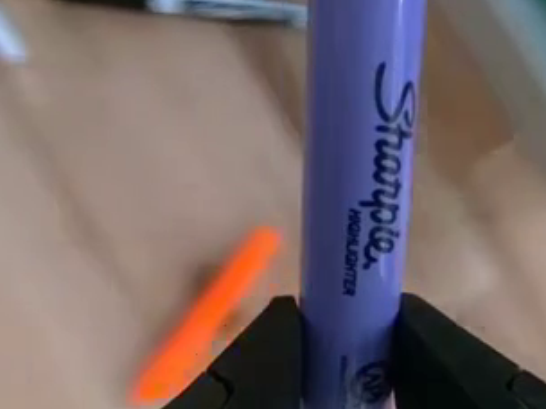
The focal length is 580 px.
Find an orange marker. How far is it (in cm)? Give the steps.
Position in the image: (178, 363)
Edge pixels: (146, 403), (277, 232)
Apparent span = sqrt((277 - 146)**2 + (403 - 232)**2) = 215 px
True span ~ 9.0 cm
Distance from the camera = focal length * true span / apparent span = 580 * 9.0 / 215 = 24.3 cm
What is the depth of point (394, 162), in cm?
8.5
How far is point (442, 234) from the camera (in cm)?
25.2
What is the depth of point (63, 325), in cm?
24.5
